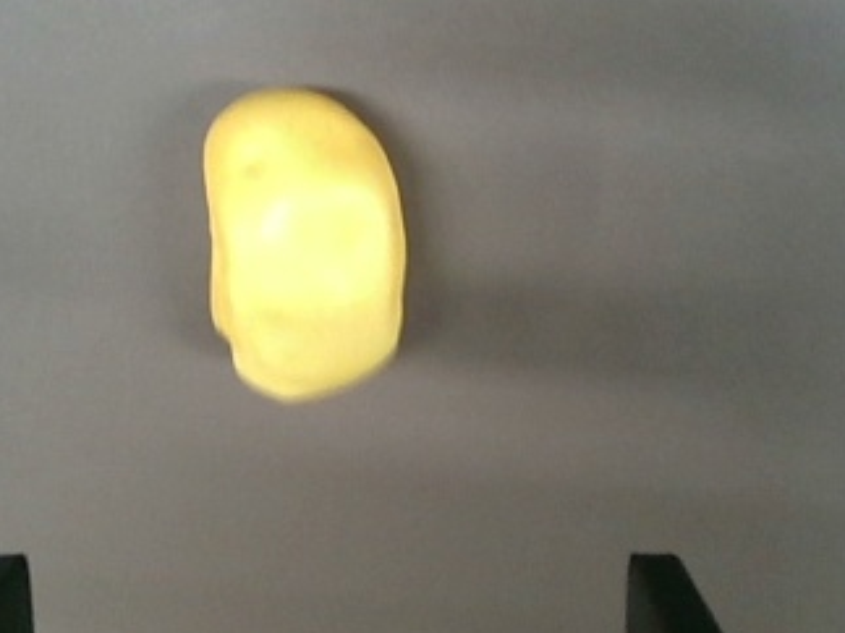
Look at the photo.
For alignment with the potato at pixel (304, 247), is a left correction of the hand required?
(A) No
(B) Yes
(B) Yes
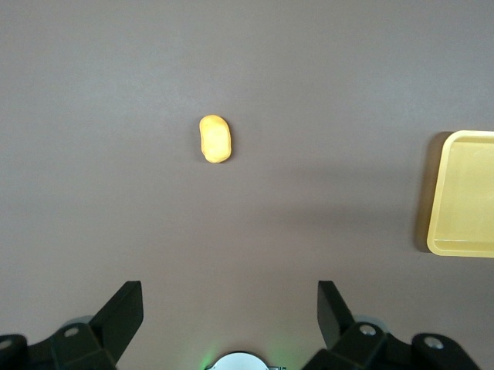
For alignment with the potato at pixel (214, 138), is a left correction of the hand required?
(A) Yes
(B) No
(A) Yes
